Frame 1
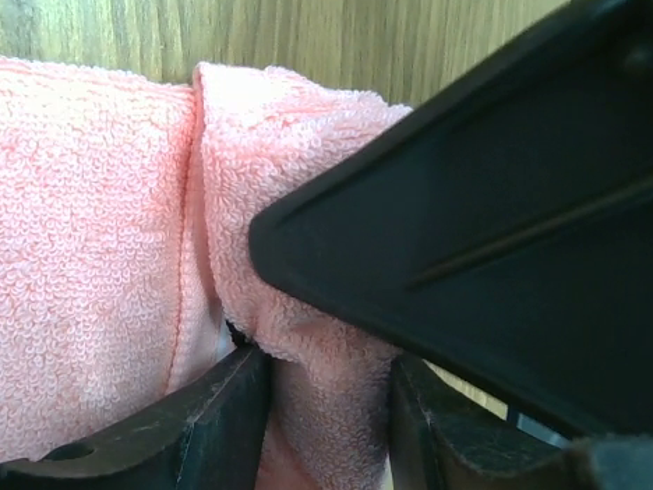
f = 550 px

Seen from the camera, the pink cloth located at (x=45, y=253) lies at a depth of one hundred eight millimetres.
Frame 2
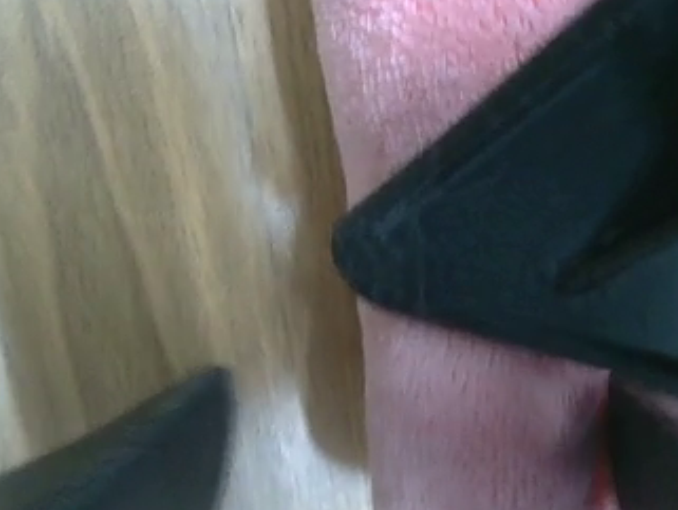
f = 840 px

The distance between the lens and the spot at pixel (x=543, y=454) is one hundred twenty-seven millimetres.
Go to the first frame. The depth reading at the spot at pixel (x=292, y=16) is one hundred forty-four millimetres.
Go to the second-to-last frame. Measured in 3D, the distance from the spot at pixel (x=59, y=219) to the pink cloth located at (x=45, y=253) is seven millimetres.
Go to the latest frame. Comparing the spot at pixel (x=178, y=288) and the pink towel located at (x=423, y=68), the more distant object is the spot at pixel (x=178, y=288).
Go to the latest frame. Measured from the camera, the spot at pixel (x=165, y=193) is one hundred forty-four millimetres away.
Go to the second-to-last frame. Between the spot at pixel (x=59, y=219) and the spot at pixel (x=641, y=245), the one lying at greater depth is the spot at pixel (x=59, y=219).
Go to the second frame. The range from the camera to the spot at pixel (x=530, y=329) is one hundred five millimetres.
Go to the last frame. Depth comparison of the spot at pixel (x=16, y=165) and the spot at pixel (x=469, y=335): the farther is the spot at pixel (x=16, y=165).
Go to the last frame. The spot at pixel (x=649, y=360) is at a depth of ninety-seven millimetres.
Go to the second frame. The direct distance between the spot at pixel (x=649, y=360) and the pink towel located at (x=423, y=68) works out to fifty millimetres.
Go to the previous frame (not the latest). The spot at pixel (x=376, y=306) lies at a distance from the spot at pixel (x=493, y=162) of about thirty-one millimetres.
